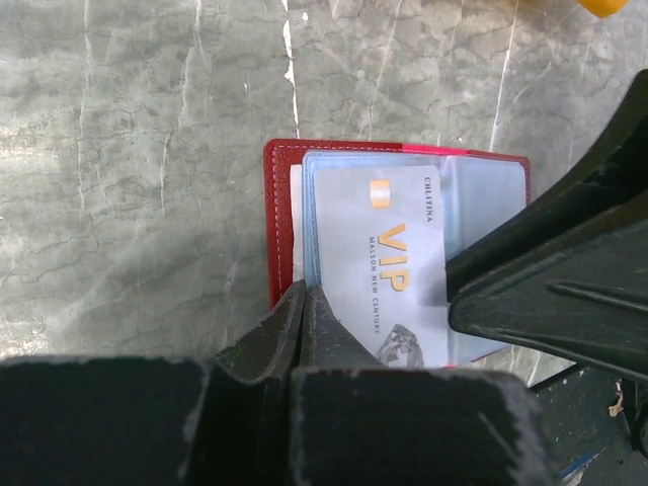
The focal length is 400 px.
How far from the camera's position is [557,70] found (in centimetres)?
24.0

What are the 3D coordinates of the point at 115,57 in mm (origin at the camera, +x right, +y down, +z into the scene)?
(-64, -58, 121)

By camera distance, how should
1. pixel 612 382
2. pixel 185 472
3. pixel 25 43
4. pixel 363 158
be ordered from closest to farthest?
pixel 185 472
pixel 25 43
pixel 363 158
pixel 612 382

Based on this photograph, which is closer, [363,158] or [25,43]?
[25,43]

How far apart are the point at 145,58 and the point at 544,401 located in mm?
276

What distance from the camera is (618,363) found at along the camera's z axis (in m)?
0.130

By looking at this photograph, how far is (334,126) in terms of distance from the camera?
0.161 m

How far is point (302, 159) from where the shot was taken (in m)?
0.151

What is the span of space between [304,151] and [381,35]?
6.7 cm

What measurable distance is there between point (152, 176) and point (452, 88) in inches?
5.80

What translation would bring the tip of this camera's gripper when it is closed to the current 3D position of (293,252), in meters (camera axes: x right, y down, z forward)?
(-0.005, -0.015, 0.001)

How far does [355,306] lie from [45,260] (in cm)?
10.4

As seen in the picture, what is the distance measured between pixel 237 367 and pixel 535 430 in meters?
0.054

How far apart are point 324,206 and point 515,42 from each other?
16.1 cm

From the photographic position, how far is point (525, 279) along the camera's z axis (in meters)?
0.131

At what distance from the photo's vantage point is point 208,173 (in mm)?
136

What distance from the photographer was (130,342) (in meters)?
0.126

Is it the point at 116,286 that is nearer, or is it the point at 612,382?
the point at 116,286

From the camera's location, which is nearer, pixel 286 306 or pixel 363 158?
pixel 286 306

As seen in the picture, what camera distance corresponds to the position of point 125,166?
0.123 meters

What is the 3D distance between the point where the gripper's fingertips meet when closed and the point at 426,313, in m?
0.052

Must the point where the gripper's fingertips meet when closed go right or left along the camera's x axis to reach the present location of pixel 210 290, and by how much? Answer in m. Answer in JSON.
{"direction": "left", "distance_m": 0.033}

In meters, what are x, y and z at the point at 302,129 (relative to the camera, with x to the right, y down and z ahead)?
(-0.008, -0.045, 0.154)

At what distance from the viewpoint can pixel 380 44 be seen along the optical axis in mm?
172

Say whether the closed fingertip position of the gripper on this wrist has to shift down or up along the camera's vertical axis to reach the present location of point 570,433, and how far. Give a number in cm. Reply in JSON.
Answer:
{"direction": "down", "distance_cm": 10.7}

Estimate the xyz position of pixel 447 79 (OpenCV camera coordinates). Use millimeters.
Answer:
(61, -81, 193)

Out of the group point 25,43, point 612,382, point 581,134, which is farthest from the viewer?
point 612,382
